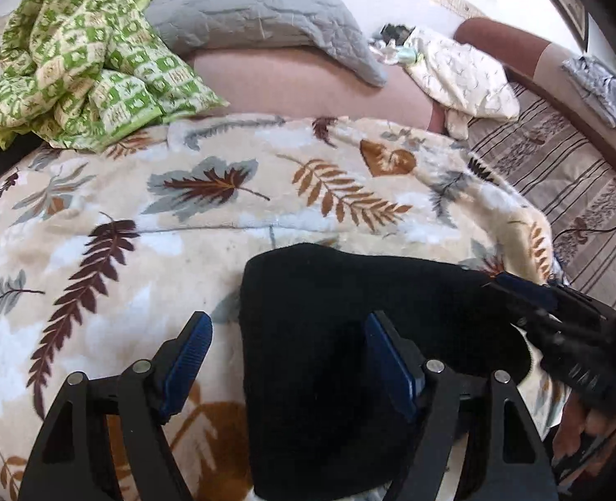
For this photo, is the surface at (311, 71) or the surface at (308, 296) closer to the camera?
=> The surface at (308, 296).
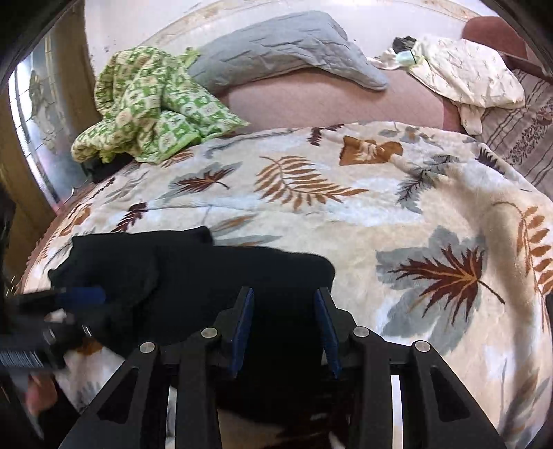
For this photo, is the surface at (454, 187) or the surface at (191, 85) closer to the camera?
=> The surface at (454, 187).
